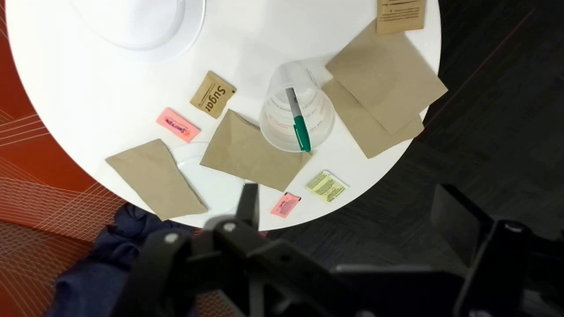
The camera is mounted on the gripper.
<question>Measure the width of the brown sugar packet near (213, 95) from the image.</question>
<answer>~1.8 inches</answer>
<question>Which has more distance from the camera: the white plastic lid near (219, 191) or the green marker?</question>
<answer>the white plastic lid</answer>
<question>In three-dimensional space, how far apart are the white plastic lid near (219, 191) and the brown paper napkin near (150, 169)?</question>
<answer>~4.9 inches</answer>
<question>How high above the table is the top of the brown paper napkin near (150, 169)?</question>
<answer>~0.7 inches</answer>
